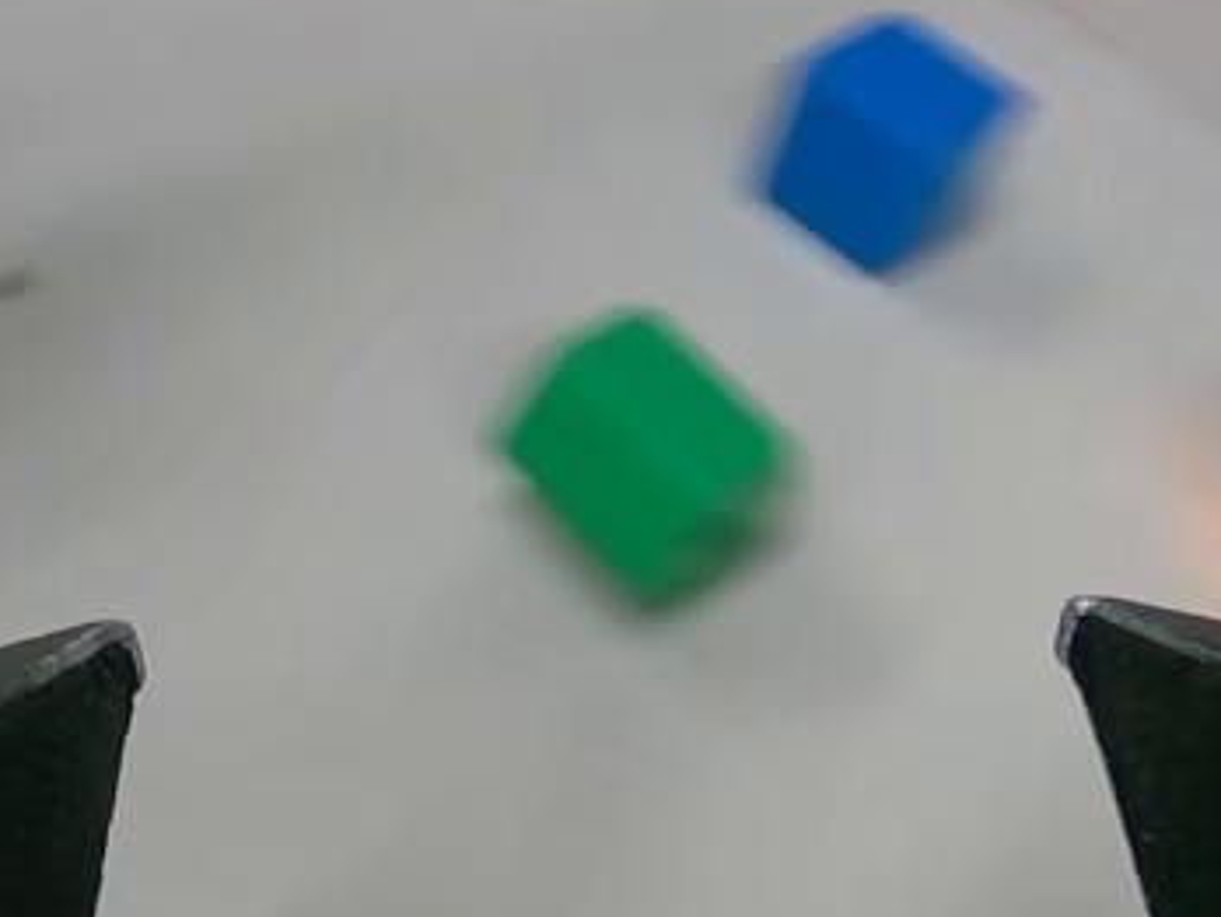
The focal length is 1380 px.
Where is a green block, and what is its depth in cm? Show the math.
Pixel: (648, 453)
Endpoints: (573, 530), (724, 379)
Apparent span = sqrt((724 - 573)^2 + (530 - 379)^2) = 214 px
Actual span: about 2.9 cm
Depth = focal length * actual span / apparent span = 1380 * 2.9 / 214 = 18.7 cm
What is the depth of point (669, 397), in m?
0.182
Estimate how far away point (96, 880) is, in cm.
9.4
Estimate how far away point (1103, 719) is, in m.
0.098
